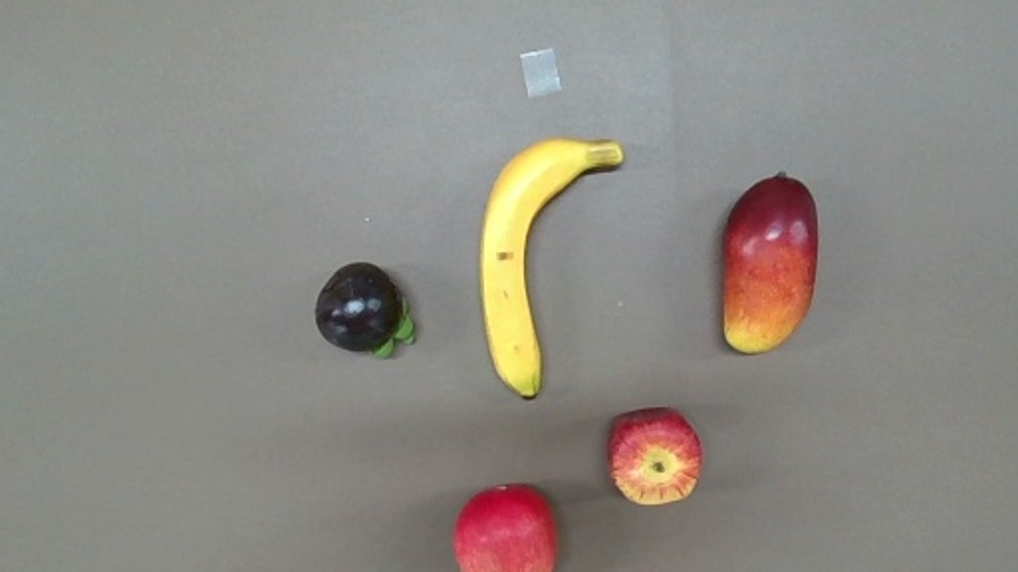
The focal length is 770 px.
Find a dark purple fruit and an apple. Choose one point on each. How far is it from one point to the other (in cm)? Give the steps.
Dark purple fruit: at (362, 308), depth ≈ 51.9 cm
Apple: at (653, 447), depth ≈ 52.1 cm
Difference across the image ≈ 21.8 cm
Depth difference = 52.1 - 51.9 = 0.2 cm
Straight-line distance = sqrt(difference across the image^2 + depth difference^2) = sqrt(21.8^2 + 0.2^2) = 21.8 cm
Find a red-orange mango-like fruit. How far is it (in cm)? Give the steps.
Pixel: (772, 225)
Opposite edges: (769, 177), (769, 348)
Span in the image = 348 - 177 = 171 px
Actual span ≈ 11.5 cm
Distance from the camera = focal length * actual span / span in the image = 770 * 11.5 / 171 = 51.8 cm
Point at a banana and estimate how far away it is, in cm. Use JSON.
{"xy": [542, 169], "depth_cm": 51.7}
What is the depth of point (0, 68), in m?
0.548
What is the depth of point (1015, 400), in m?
0.571
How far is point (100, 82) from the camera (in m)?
0.548
